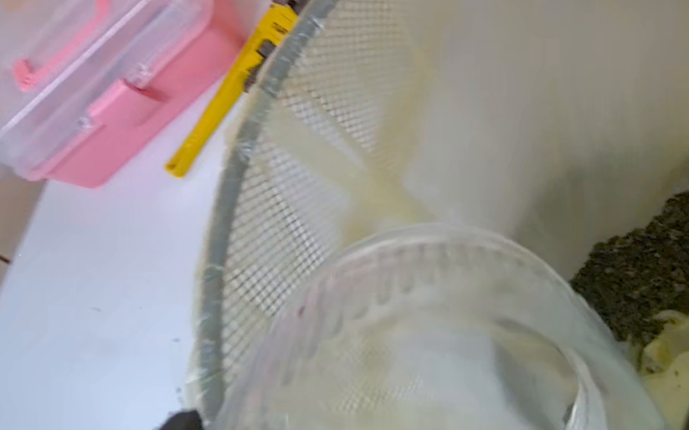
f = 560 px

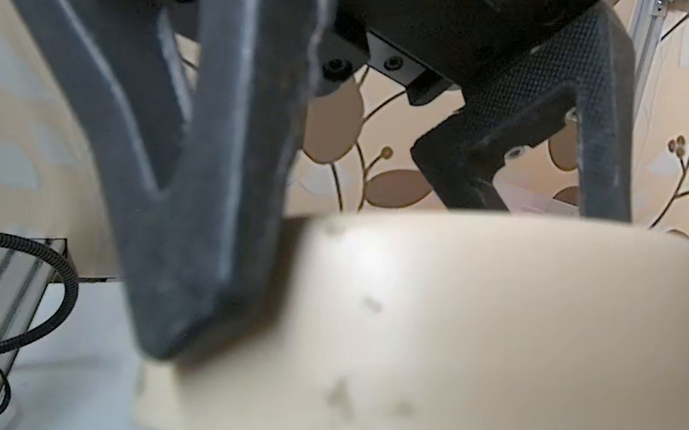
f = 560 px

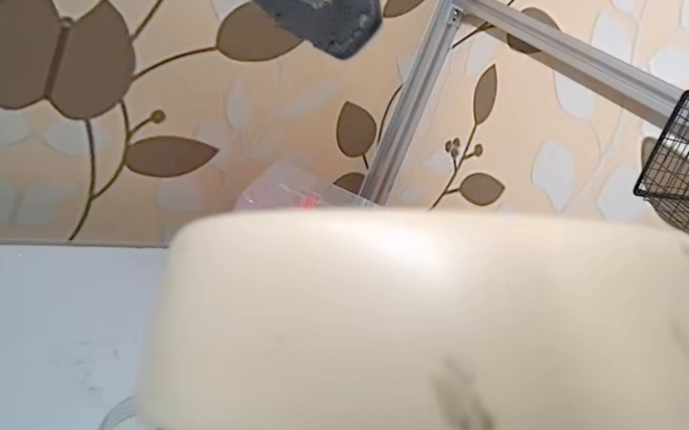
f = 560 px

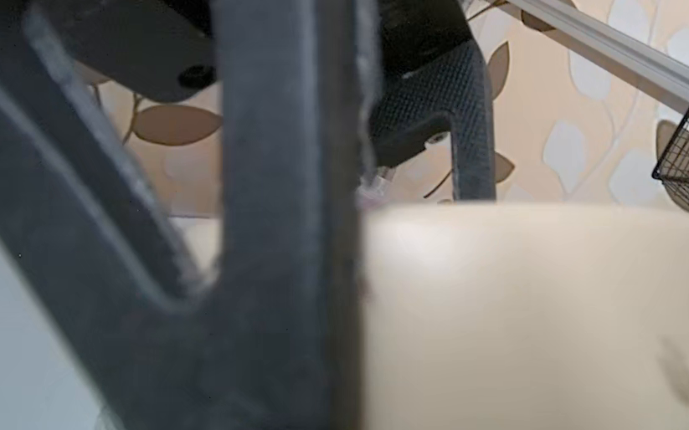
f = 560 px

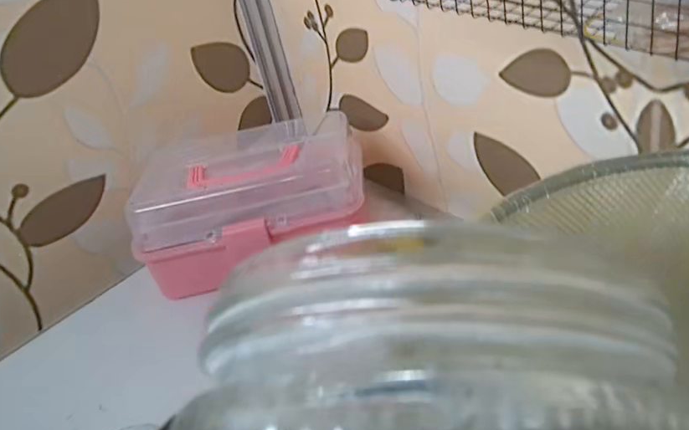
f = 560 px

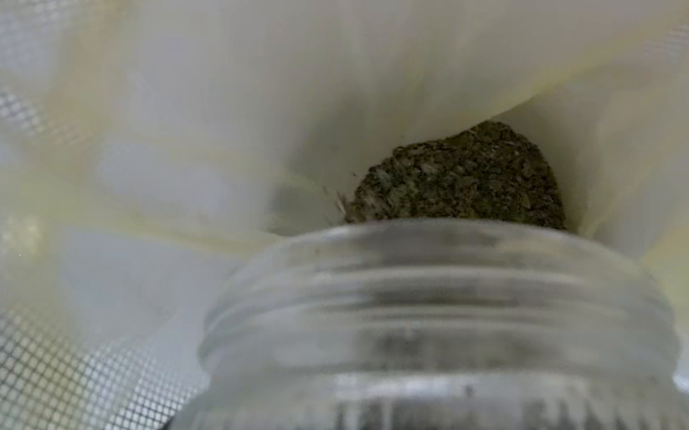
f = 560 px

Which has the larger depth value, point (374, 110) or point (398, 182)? Point (398, 182), it's more distant.
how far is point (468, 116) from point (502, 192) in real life Estimated: 63 millimeters.
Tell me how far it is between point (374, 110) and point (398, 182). That's roughly 65 millimeters.
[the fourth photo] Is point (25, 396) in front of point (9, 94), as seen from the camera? No
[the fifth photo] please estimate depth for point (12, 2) 696 millimeters or so.
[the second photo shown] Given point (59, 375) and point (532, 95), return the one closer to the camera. Point (532, 95) is the nearer one.
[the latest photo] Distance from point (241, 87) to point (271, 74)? approx 15 millimeters
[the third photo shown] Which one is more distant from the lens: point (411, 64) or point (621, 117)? Point (411, 64) is further away.
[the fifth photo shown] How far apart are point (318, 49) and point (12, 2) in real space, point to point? Straight line: 364 millimeters.
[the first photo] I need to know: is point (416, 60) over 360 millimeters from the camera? No
